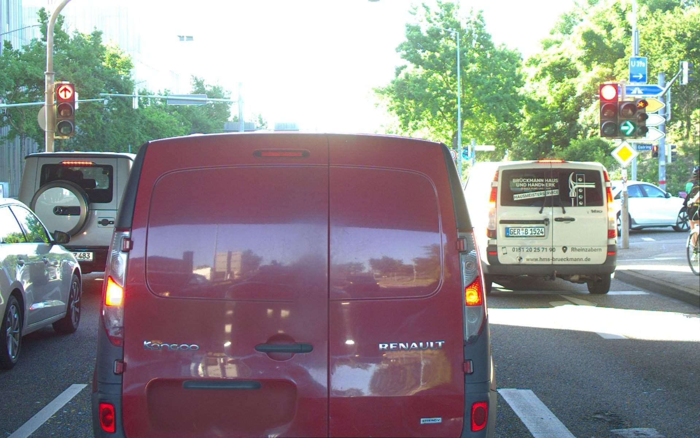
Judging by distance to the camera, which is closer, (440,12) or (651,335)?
(651,335)

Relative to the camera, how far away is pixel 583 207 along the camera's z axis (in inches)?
646

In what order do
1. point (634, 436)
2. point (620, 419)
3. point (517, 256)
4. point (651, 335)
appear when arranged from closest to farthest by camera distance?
point (634, 436)
point (620, 419)
point (651, 335)
point (517, 256)

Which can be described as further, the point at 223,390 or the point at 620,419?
the point at 620,419

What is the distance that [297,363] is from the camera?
5022 mm

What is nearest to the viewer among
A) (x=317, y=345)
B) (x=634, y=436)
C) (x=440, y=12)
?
(x=317, y=345)

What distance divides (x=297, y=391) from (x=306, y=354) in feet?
0.51

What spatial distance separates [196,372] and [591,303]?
12.0m

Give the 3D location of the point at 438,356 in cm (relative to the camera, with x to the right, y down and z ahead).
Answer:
(37, 58, 511)

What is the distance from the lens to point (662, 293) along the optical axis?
709 inches

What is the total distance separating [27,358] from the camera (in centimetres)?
1022

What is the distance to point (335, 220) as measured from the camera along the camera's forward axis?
5.12 metres

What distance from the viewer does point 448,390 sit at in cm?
514

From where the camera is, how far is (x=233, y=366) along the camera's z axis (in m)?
5.08

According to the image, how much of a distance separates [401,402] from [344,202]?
0.84 m

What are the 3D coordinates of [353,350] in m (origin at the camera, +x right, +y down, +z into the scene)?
(0.02, 0.55, 5.07)

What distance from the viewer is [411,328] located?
5.10m

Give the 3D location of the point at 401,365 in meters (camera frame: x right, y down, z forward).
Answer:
(0.22, 0.61, 5.09)

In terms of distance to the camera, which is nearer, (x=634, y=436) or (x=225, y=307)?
(x=225, y=307)

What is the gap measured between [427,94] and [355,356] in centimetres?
6726

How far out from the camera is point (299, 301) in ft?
16.7

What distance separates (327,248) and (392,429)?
78cm

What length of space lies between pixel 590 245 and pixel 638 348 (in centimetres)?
447
